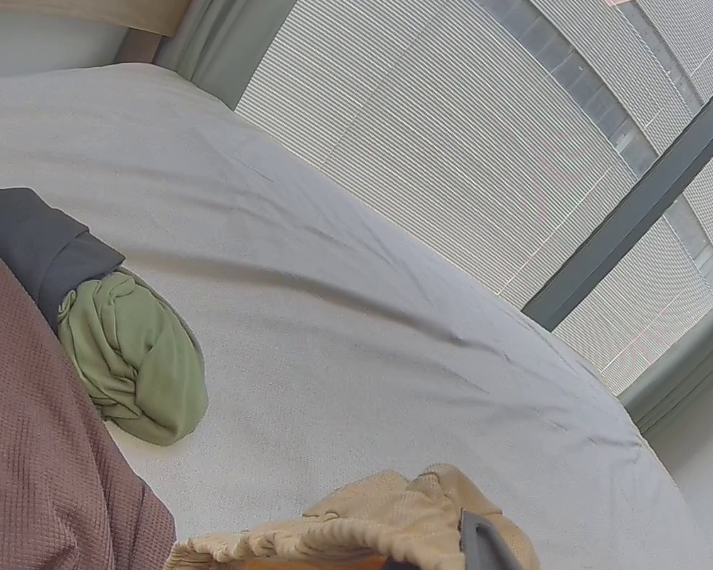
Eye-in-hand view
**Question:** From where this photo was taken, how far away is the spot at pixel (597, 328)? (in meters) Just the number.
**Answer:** 1.351

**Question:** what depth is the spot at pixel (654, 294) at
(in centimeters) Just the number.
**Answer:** 128.0

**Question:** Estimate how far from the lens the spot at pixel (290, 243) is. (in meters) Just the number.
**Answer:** 0.567

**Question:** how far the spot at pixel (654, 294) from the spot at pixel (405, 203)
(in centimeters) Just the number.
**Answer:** 117.5

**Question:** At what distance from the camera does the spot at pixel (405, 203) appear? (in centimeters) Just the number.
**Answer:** 126.0

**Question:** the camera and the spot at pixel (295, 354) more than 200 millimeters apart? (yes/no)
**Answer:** Yes.

